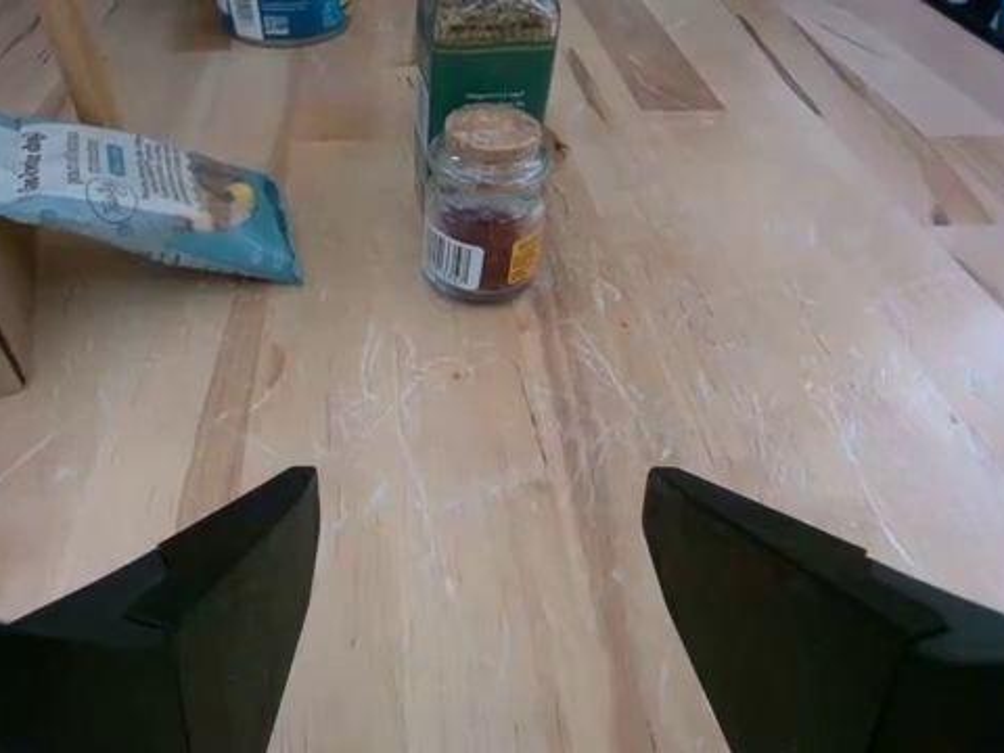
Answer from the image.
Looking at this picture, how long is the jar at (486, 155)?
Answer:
It's about 6.4 centimetres long.
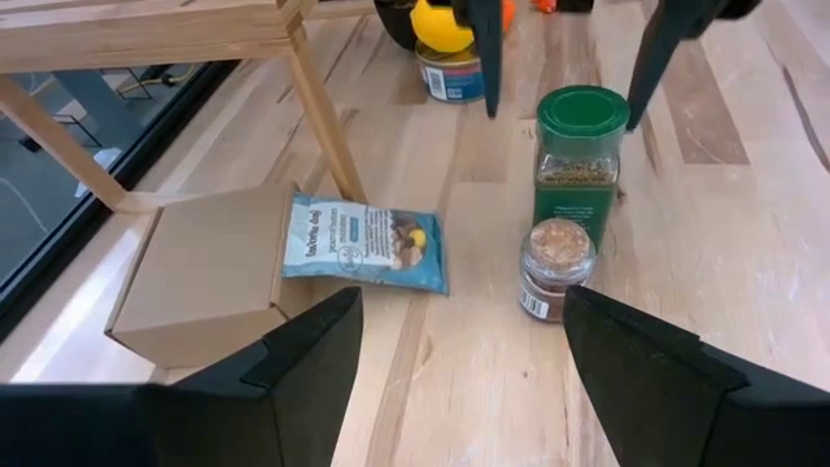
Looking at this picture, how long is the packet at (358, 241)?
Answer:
It's about 10.2 centimetres long.
